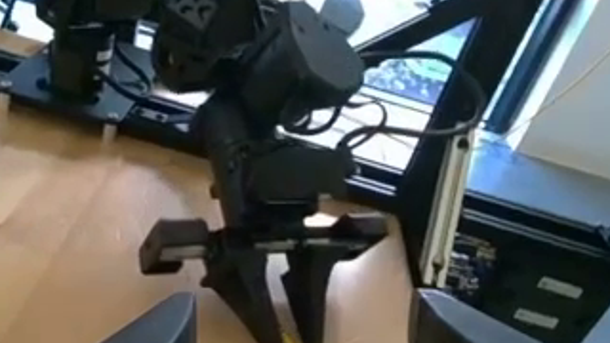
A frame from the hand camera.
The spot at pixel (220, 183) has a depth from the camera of 0.45 m.
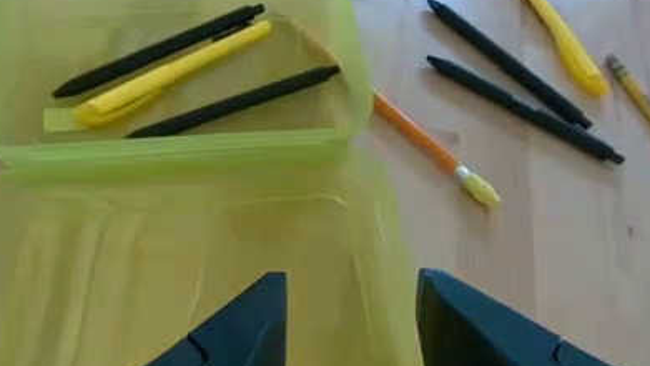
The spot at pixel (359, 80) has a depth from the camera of 0.35 m.
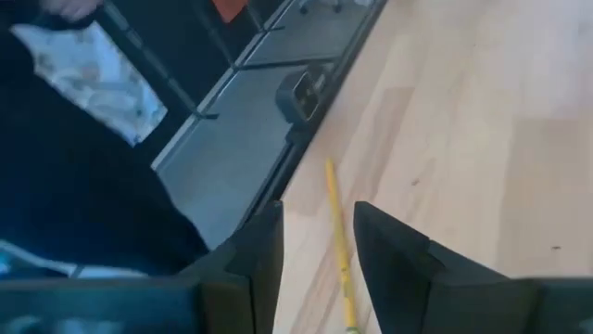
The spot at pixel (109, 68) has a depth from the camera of 1.71 m.
